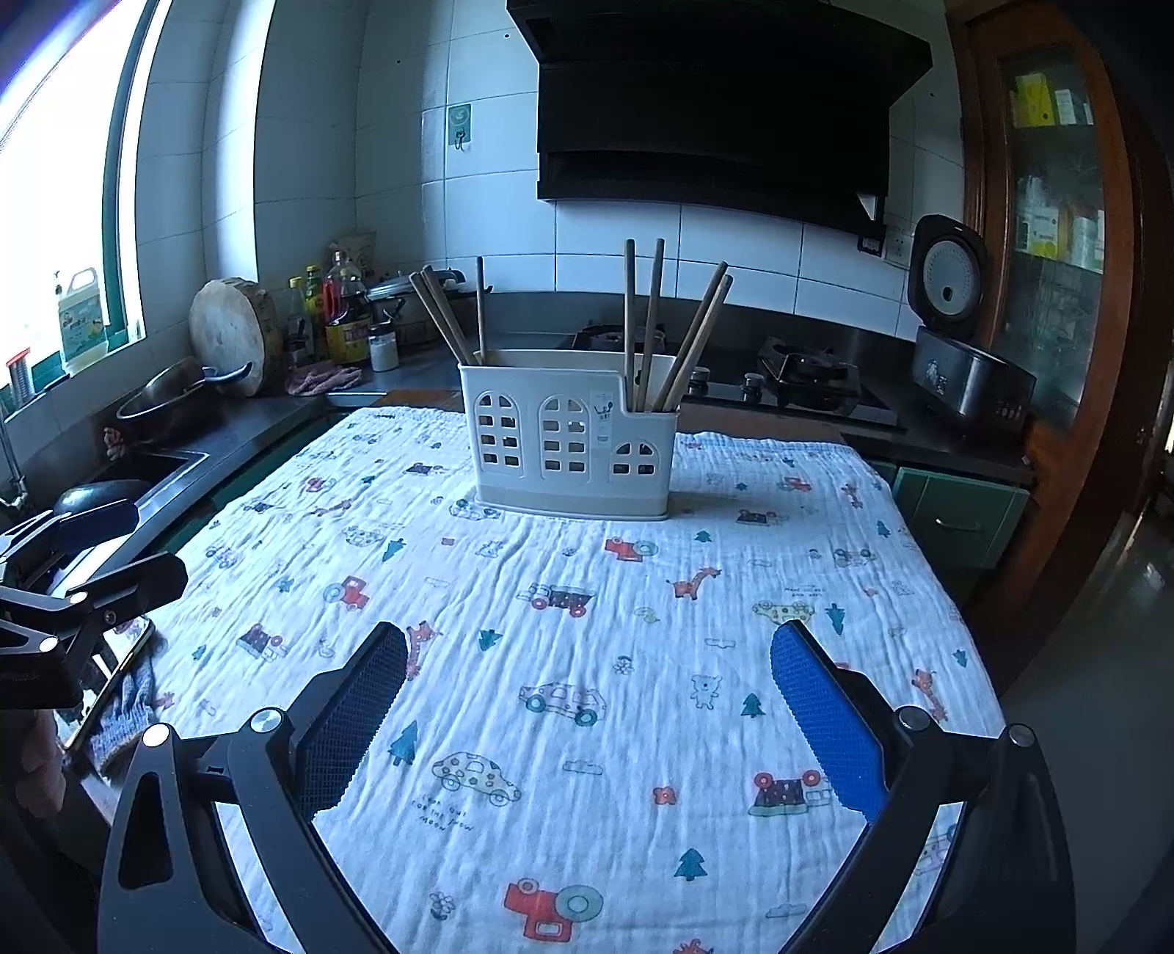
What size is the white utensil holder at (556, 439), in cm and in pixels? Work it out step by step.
Physical span ≈ 18.6 cm
Opposite edges: (470, 432), (674, 436)
Apparent span = √((674 − 470)² + (436 − 432)²) = 204 px
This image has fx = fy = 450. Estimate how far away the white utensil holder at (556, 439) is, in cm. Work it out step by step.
Distance = focal length × physical span / apparent span = 450 × 18.6 / 204 = 41.0 cm
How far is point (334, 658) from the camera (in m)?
0.273
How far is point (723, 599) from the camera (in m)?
0.330
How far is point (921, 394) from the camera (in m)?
0.822
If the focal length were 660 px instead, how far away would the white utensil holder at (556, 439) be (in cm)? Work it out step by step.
Distance = focal length × physical span / apparent span = 660 × 18.6 / 204 = 60.2 cm
